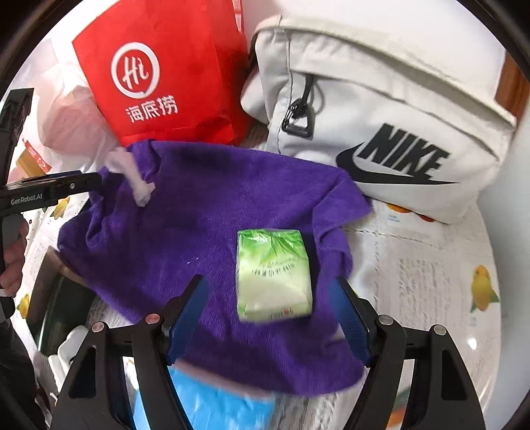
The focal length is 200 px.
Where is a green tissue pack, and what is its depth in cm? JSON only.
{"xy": [273, 277], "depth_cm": 14.7}
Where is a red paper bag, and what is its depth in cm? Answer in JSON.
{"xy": [164, 66], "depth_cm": 15.7}
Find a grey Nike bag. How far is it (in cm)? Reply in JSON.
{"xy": [341, 96], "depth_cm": 14.4}
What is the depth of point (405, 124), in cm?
13.5
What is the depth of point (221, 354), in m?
0.131
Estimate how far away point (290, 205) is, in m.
0.201
